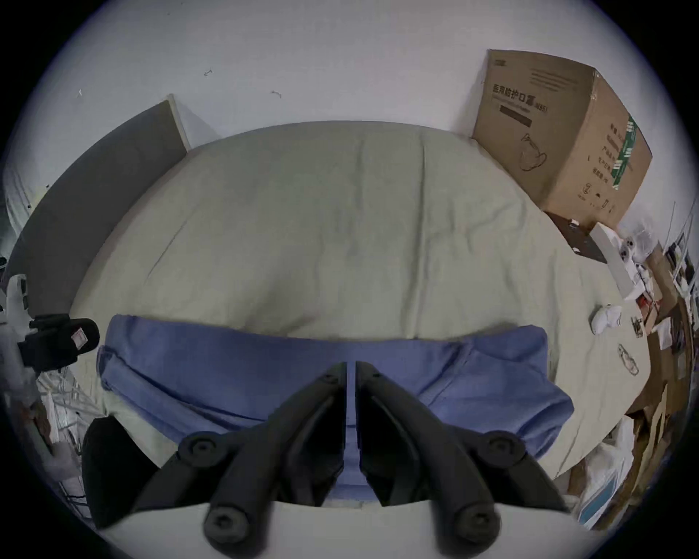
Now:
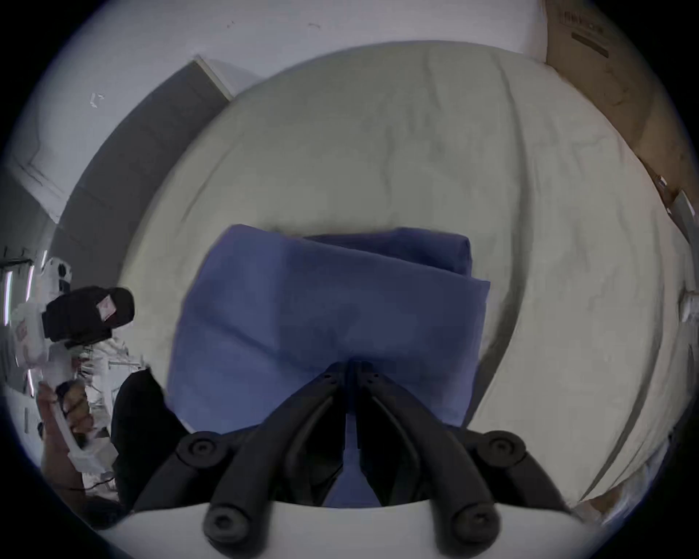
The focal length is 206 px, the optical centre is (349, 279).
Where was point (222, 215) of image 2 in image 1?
[188, 287]
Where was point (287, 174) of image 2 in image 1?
[244, 262]
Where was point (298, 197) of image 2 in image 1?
[253, 284]
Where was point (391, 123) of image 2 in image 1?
[324, 225]
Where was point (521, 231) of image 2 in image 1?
[408, 309]
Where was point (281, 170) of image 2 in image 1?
[239, 256]
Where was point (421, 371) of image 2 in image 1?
hidden
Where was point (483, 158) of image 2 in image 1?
[387, 256]
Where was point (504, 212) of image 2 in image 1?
[396, 297]
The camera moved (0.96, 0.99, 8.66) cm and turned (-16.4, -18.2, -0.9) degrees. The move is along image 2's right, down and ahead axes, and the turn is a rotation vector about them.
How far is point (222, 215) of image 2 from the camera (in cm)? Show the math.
Same point in image 1: (188, 287)
Lens distortion: too large to triangulate
Depth ≈ 23.6 cm
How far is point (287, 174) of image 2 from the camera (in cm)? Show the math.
Same point in image 1: (244, 262)
Lens distortion: too large to triangulate
Depth ≈ 21.8 cm
